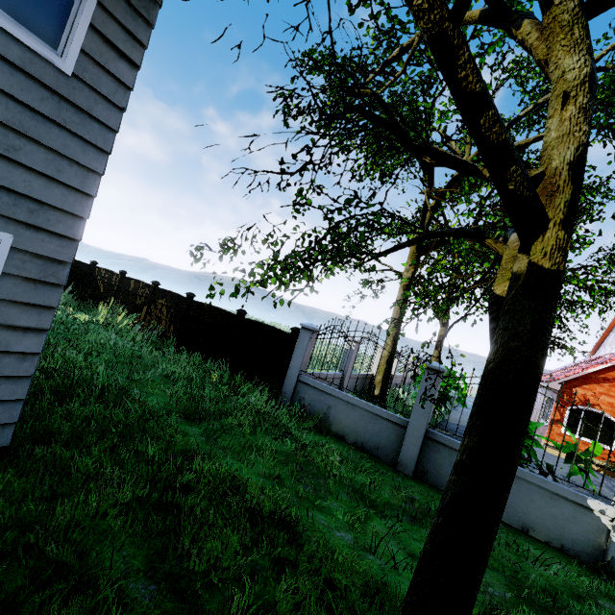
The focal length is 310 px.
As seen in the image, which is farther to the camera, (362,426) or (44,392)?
(362,426)

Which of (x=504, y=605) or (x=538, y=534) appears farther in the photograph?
(x=538, y=534)

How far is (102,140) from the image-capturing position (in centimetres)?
325

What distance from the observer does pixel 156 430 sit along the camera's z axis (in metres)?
4.68

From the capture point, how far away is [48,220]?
9.98 feet

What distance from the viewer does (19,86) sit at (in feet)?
8.78

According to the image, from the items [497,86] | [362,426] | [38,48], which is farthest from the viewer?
[497,86]

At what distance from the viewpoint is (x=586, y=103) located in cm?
173

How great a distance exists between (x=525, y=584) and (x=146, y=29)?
7953 mm

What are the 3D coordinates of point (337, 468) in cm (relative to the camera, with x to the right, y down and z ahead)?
(54, 289, 552)

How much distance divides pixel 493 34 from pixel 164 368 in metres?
10.3

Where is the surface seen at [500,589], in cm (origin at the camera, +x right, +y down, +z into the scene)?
(229, 335, 365)

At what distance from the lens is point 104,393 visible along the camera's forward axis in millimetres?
5301

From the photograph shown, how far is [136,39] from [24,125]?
1.54 m

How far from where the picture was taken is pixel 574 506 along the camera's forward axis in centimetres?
514

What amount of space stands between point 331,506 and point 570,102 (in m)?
4.80

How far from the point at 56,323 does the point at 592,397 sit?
22.9 metres

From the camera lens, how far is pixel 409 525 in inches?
174

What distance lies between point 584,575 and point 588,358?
22.4m

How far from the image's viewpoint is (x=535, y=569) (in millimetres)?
4285

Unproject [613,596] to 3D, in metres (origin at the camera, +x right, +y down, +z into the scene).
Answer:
(4.08, 3.85, 4.10)

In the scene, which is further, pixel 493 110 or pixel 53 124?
pixel 53 124

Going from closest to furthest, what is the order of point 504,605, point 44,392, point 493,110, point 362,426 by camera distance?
1. point 493,110
2. point 504,605
3. point 44,392
4. point 362,426
